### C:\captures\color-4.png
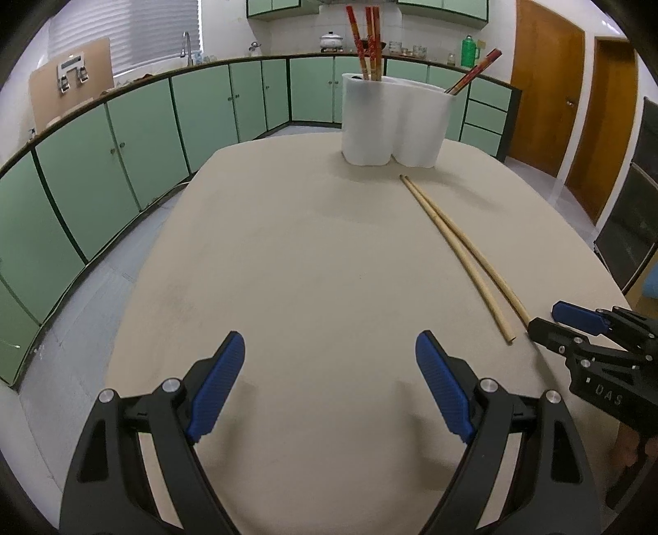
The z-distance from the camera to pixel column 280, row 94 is 190.9 centimetres.
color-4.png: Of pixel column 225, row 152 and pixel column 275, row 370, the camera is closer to pixel column 275, row 370.
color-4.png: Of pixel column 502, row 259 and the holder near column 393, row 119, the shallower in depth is pixel column 502, row 259.
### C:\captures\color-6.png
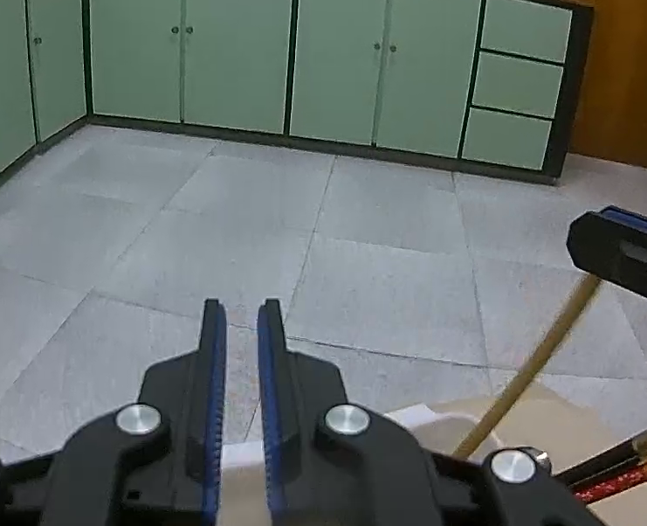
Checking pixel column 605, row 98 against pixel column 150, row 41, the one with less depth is pixel column 150, row 41.
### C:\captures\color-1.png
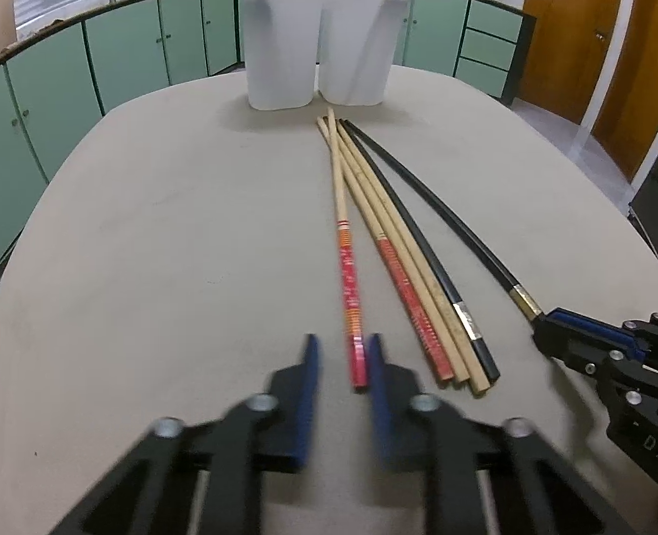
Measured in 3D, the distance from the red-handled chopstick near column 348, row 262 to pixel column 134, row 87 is 172.5 centimetres.
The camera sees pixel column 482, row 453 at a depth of 6.0 centimetres.
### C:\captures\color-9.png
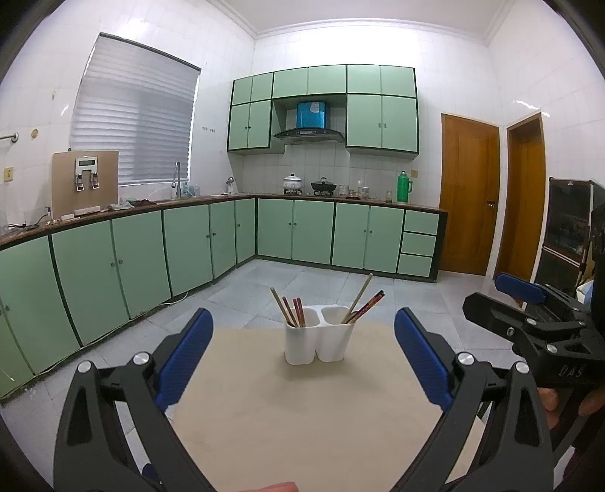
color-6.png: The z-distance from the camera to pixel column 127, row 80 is 212.9 centimetres.
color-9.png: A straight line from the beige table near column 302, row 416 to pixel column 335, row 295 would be 162.4 centimetres long.
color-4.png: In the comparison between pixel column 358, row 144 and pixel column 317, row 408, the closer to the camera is pixel column 317, row 408.
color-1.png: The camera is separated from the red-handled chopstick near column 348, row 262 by 14.9 centimetres.
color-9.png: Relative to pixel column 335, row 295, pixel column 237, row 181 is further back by 112.0 centimetres.
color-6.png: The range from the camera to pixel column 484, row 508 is 7.4 centimetres.
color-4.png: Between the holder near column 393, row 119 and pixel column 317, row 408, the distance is 31.2 centimetres.
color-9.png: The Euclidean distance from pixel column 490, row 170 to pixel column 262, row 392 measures 325.3 centimetres.
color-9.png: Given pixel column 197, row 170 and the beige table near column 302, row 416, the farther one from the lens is pixel column 197, row 170.
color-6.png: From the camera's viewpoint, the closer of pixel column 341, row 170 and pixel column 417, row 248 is pixel column 417, row 248.
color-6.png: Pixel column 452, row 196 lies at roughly 195.8 centimetres from the camera.
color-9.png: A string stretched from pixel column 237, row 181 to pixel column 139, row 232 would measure 201.4 centimetres.
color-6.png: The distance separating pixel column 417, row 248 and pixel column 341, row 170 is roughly 57.7 centimetres.
